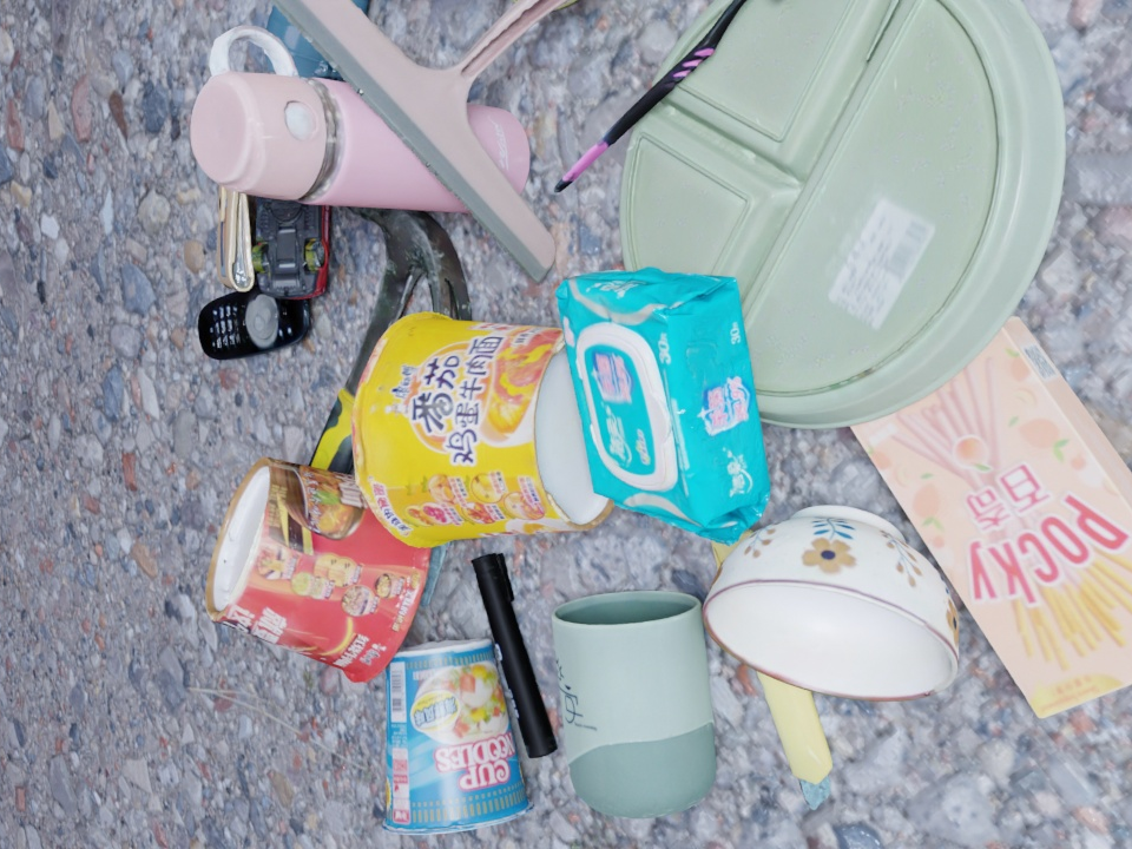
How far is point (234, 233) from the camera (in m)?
0.791
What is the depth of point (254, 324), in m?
0.820
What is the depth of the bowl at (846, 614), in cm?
50.7
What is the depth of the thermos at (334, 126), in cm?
59.9
